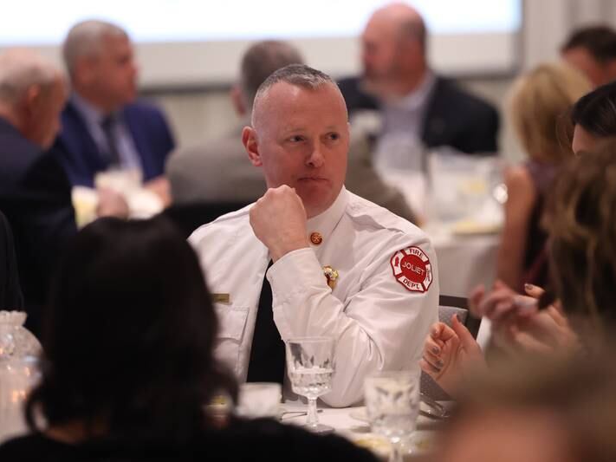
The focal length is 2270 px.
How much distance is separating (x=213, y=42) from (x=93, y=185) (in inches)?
157

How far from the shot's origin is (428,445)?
4121 millimetres

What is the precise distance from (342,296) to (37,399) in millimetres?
2444

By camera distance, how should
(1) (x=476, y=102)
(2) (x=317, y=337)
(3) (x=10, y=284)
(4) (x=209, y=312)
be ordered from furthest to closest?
(1) (x=476, y=102)
(3) (x=10, y=284)
(2) (x=317, y=337)
(4) (x=209, y=312)

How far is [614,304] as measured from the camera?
3386 mm

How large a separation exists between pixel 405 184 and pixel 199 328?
8260mm

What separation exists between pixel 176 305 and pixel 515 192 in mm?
6607

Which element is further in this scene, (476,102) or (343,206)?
(476,102)

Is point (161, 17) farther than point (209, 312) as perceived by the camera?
Yes

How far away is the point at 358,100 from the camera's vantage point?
13735mm

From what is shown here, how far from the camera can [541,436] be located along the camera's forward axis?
5.73 ft

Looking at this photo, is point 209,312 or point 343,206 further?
point 343,206

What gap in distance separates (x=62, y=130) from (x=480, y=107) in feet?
8.15

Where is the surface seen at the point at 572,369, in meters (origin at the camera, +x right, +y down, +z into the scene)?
(0.21, 0.11, 1.79)

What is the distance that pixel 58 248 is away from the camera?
8.40m

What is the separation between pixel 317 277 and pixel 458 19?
11.2m

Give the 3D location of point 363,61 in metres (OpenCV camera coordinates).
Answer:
(0.33, -1.01, 13.55)

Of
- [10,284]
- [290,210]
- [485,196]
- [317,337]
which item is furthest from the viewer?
[485,196]

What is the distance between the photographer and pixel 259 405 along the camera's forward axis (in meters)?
3.95

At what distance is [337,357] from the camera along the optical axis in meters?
4.94

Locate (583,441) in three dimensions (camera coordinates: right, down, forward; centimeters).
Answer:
(21, 16, 170)

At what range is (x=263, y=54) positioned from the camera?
890 centimetres

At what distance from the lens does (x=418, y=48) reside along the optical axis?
13.4m
